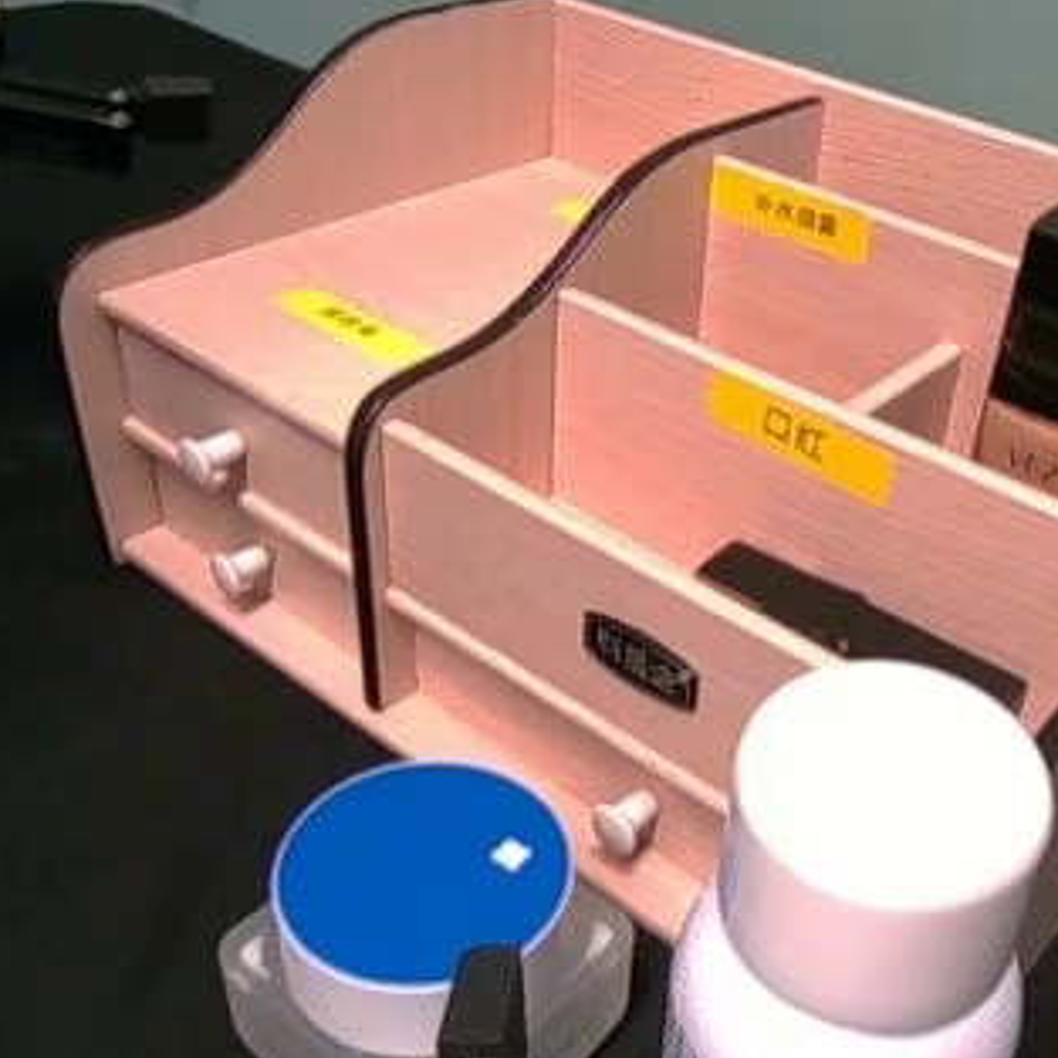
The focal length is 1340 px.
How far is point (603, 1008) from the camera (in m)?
0.262
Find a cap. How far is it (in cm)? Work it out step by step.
Location: (894, 796)
Opposite edges: (826, 1019), (929, 669)
Size in pixels = √((929 - 826)² + (1019 - 669)²) = 365 px
Physical size ≈ 4.0 cm
Depth = focal length × physical size / size in pixels = 1340 × 4.0 / 365 = 14.7 cm
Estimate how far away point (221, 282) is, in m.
0.359
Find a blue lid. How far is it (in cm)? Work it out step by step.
Location: (420, 863)
Opposite edges: (287, 932), (552, 811)
Size in pixels = √((552 - 287)² + (932 - 811)²) = 291 px
Physical size ≈ 5.1 cm
Depth = focal length × physical size / size in pixels = 1340 × 5.1 / 291 = 23.5 cm
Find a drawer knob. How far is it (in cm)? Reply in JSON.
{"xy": [211, 458], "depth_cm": 33.1}
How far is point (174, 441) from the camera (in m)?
0.361
